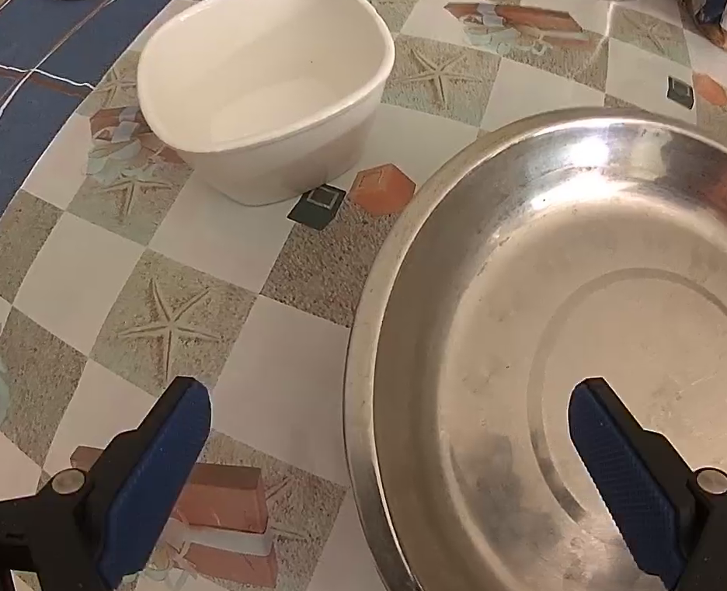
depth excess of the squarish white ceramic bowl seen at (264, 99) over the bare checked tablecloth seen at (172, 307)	4 centimeters
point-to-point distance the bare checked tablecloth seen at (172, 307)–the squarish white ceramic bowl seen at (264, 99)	12 centimeters
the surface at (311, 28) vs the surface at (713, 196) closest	The surface at (713, 196)
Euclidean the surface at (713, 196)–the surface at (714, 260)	3 centimeters
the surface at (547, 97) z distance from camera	23 centimeters
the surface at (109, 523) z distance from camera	6 centimeters
